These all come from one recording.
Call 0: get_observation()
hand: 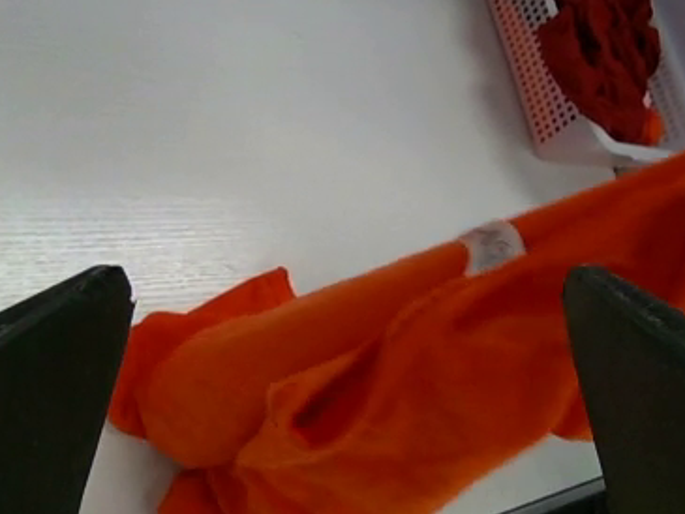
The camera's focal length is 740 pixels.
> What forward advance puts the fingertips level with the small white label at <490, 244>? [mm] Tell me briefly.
Approximately 61 mm.
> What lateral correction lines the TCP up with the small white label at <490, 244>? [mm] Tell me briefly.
Close to 45 mm to the right.
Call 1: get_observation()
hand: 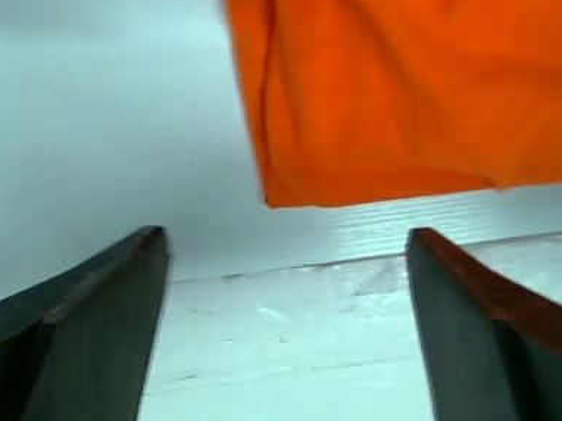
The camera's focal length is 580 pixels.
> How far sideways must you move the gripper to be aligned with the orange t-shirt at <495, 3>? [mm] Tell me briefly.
71 mm to the right, approximately.
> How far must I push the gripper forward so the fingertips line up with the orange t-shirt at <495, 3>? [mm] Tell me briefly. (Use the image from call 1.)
The orange t-shirt at <495, 3>: 88 mm.
